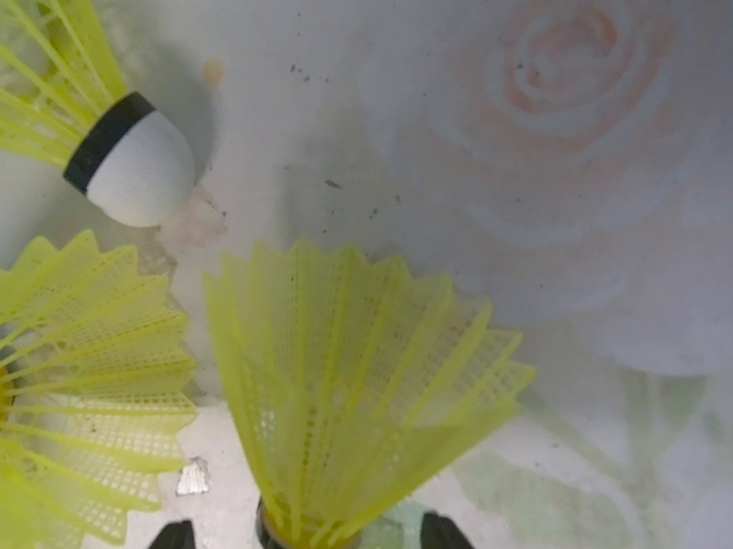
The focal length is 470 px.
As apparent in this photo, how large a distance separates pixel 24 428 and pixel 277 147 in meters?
0.10

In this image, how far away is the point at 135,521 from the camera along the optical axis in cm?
13.6

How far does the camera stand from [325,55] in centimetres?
12.3

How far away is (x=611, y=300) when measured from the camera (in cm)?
13.1

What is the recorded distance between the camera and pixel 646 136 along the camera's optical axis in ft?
0.42

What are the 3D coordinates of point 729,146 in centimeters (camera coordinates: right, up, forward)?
(8.4, 2.9, 12.8)

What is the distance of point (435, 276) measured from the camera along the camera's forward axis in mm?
130

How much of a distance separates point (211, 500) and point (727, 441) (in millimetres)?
137

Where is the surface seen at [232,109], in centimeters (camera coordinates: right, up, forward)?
(-3.7, 4.2, 12.4)

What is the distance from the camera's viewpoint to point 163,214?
11.5cm

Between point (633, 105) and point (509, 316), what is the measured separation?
2.20 inches

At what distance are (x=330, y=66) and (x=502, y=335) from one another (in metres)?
0.08

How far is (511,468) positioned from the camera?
0.444 ft

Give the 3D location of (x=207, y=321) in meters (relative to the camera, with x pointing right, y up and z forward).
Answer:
(-0.045, -0.012, 0.128)

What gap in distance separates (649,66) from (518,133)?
32 mm

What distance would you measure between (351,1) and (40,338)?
4.67 inches

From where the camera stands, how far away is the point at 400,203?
0.419 feet

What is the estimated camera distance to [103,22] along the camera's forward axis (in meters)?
0.12
